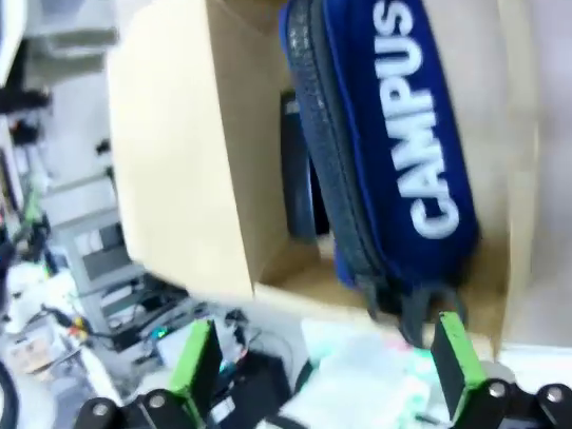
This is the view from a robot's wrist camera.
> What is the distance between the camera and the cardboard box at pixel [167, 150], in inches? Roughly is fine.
roughly 12 in
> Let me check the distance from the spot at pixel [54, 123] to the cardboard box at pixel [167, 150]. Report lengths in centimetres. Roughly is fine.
roughly 351 cm
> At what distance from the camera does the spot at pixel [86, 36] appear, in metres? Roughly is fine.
roughly 1.30 m
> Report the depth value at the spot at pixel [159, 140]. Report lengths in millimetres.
roughly 309 mm
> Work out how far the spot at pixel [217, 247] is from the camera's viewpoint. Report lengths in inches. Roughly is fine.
roughly 11 in
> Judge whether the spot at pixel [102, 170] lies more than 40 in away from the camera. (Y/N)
Y
